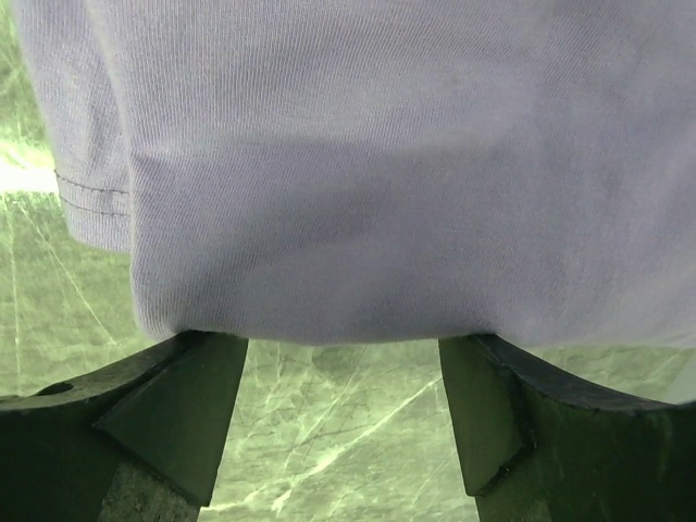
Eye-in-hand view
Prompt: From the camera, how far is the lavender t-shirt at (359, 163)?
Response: approximately 109 mm

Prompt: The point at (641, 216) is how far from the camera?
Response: approximately 130 mm

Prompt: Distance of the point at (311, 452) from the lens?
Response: approximately 200 mm

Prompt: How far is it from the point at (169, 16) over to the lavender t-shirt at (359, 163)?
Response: approximately 53 mm

